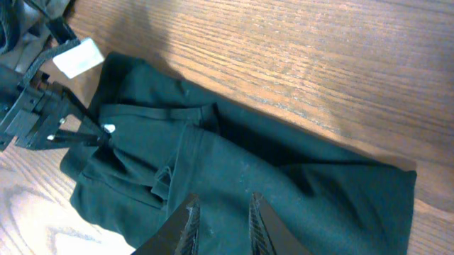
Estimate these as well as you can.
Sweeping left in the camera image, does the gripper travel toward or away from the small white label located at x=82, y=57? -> toward
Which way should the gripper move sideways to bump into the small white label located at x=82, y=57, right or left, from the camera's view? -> left
